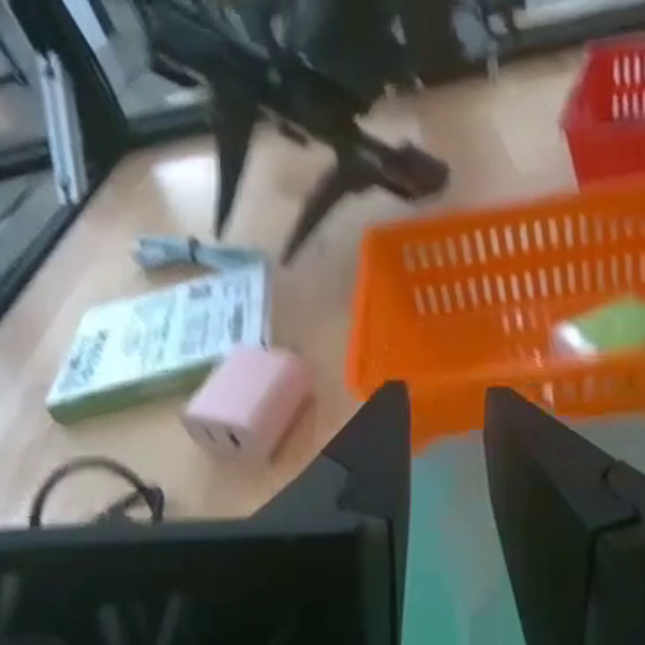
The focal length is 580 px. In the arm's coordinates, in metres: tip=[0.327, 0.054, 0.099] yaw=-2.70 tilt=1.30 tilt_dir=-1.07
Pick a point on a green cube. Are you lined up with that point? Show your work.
Green cube: at (613, 326)
Spot straight below the gripper: below the picture
Error right in the picture: about 0.057 m
Error up in the picture: about 0.108 m
Picture right, in the arm's axes = (cos(yaw), sin(yaw)) = (cos(-2.70), sin(-2.70)) = (-0.904, -0.427)
Picture up, in the arm's axes = (-sin(yaw), cos(yaw)) = (0.427, -0.904)
Move = error right * picture right + error up * picture up = 0.057 * (-0.904, -0.427) + 0.108 * (0.427, -0.904) = (-0.005, -0.122) m
New position = tip + move = (0.327, 0.054) + (-0.005, -0.122) = (0.322, -0.068) m
Length of the move = sqrt((-0.005)^2 + (-0.122)^2) = 0.122 m
Lined up (within 0.02 m)? 0.122 >= 0.02, so no
